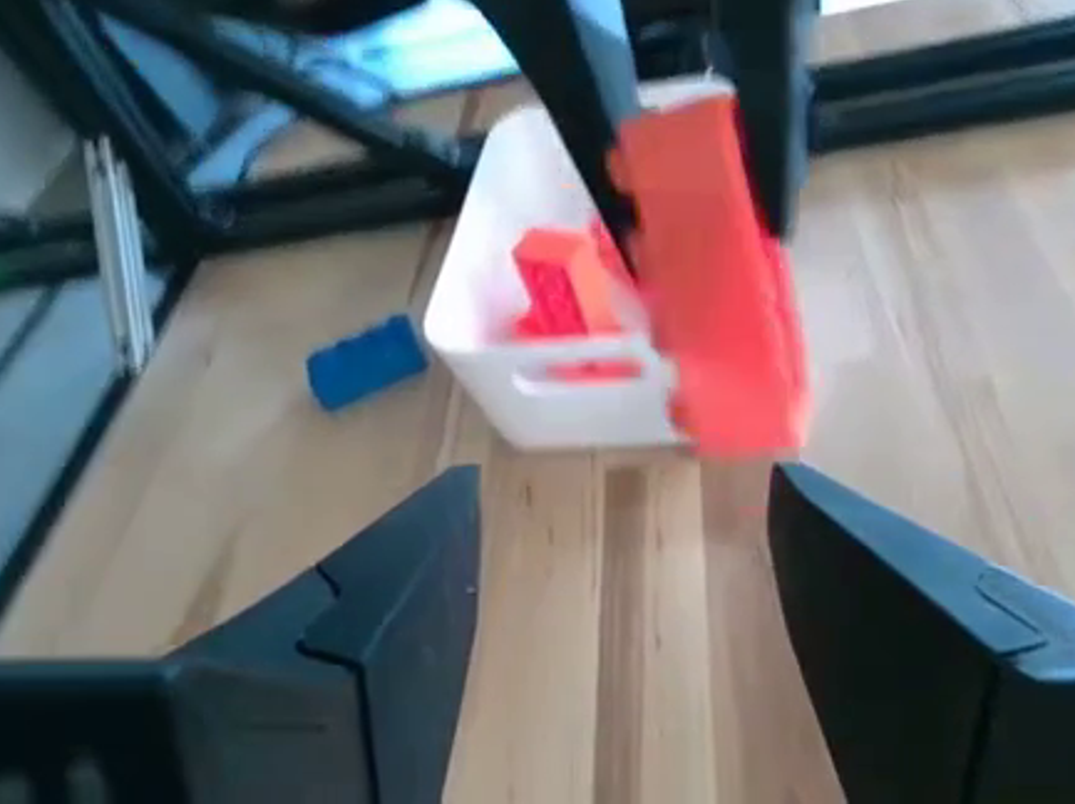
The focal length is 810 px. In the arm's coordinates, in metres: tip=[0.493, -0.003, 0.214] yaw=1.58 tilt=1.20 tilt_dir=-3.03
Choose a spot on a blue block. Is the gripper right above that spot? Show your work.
Blue block: pixel (378, 356)
Spot straight below the gripper: below the picture
Offset right in the picture ≈ -0.162 m
Offset up in the picture ≈ 0.269 m
Picture right, in the arm's axes = (cos(yaw), sin(yaw)) = (cos(1.58), sin(1.58)) = (-0.009, 1.000)
Picture up, in the arm's axes = (-sin(yaw), cos(yaw)) = (-1.000, -0.009)
Move = offset right × picture right + offset up × picture up = -0.162 × (-0.009, 1.000) + 0.269 × (-1.000, -0.009) = (-0.268, -0.164) m
Target = tip + move = (0.493, -0.003) + (-0.268, -0.164) = (0.225, -0.167) m
Distance to move = √((-0.268)² + (-0.164)²) = 0.314 m
Lined up (within 0.02 m)? 0.314 ≥ 0.02, so no
